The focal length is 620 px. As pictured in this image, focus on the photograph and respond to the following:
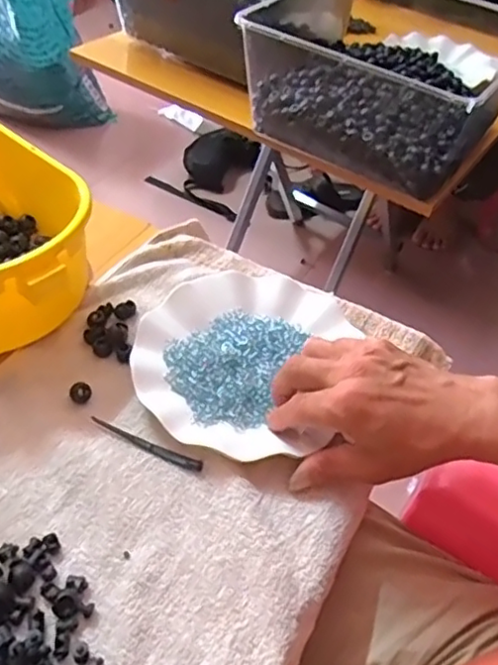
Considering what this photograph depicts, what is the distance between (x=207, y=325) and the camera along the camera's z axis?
1.750 feet

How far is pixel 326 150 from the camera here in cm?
73.4

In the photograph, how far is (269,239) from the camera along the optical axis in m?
1.481

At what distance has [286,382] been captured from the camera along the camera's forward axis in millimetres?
439

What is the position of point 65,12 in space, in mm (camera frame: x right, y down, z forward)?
(-451, -788, 1511)

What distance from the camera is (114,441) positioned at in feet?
1.503

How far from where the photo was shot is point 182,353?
49.5cm

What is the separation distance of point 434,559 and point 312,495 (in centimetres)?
11.0

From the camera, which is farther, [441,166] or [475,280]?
[475,280]

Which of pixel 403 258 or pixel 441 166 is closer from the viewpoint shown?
pixel 441 166

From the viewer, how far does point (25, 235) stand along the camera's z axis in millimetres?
564

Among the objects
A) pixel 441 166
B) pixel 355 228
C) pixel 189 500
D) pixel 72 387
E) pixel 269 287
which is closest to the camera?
pixel 189 500

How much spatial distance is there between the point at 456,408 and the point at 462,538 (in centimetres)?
14.7

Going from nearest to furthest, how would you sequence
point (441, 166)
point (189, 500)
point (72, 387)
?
1. point (189, 500)
2. point (72, 387)
3. point (441, 166)

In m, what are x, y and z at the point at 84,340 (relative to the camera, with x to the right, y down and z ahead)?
(-0.135, 0.006, 0.517)

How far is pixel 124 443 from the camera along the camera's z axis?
459mm

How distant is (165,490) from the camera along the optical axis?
435 mm

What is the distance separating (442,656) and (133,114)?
5.344 feet

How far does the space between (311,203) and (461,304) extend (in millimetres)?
706

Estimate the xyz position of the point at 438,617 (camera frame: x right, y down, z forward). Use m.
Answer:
(0.130, 0.195, 0.428)

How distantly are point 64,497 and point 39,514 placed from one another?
1.9 centimetres

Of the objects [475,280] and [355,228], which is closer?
[355,228]

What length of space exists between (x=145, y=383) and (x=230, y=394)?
65 mm
